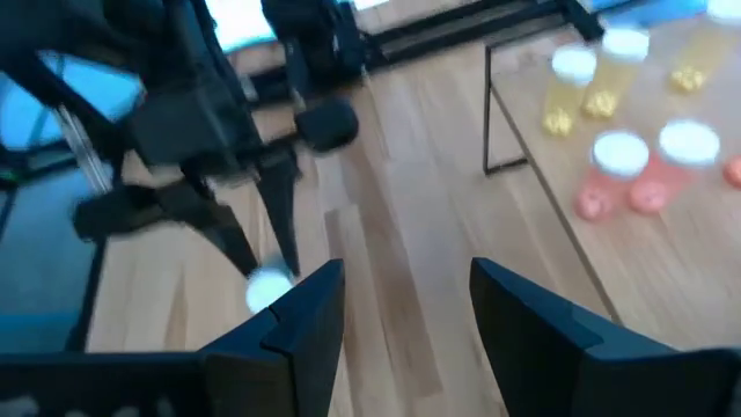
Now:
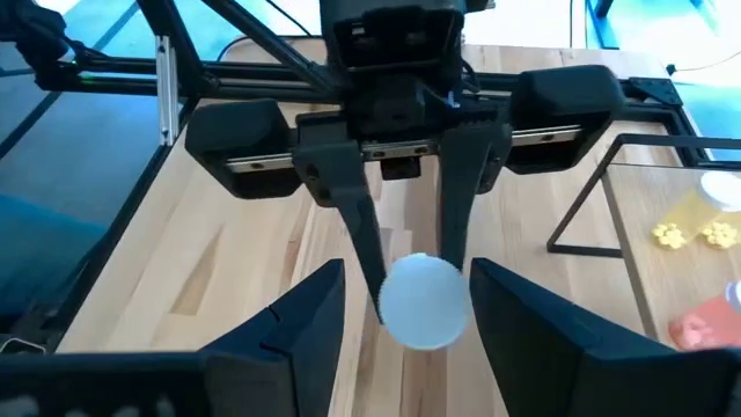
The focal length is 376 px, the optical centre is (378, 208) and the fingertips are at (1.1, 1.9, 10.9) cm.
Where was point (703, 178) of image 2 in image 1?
[554, 60]
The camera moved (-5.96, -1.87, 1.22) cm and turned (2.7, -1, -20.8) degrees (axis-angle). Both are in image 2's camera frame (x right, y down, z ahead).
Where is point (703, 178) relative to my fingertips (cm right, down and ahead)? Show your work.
In image 1: (554, 60)
Lens distortion: small
Corrected for the turn = (554, 60) rotated by (-2.7, 1, 20.8) degrees = (598, 151)
Shift in x = 598 - 703 = -105 px
Pixels from centre = 598 - 378 = 220 px
Depth = (focal length × move right - pixels from centre × move ahead) / shift = (376 × (-5.96) - 220 × 1.22) / (-105) = (-2240.96 - 268.4) / (-105) = -2509.36 / (-105) = 23.9 cm
Right of the camera ≈ 21.0 cm
Down from the camera ≈ -1.9 cm
Offset = (right, down, depth) - fingertips = (21.0, -1.9, 23.9) - (1.1, 1.9, 10.9) = (19.9, -3.8, 13.0) cm
Between the fingers? no
